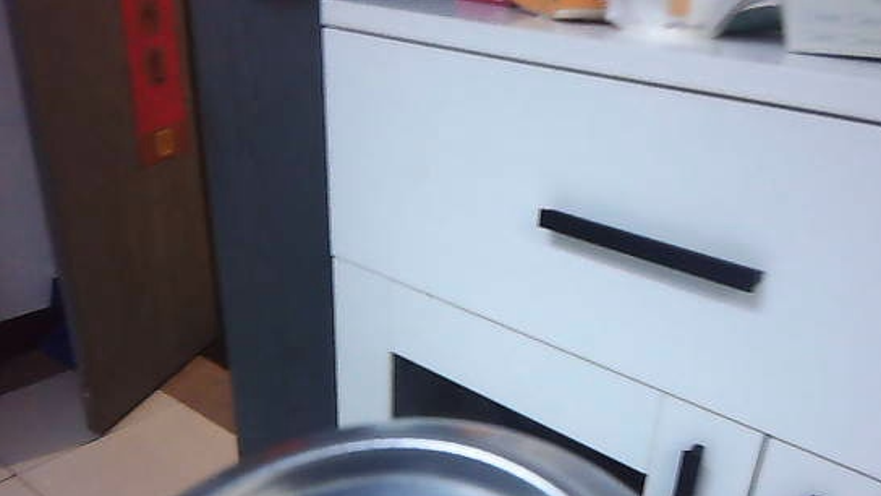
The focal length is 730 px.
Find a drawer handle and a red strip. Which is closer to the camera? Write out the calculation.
Drawer handle: pixel (650, 248), depth ~ 44.2 cm
Red strip: pixel (153, 51), depth ~ 171.7 cm
Depths: 44.2 < 171.7
Closer: drawer handle
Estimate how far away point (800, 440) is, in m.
0.435
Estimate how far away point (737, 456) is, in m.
0.462
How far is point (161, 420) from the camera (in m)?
1.858
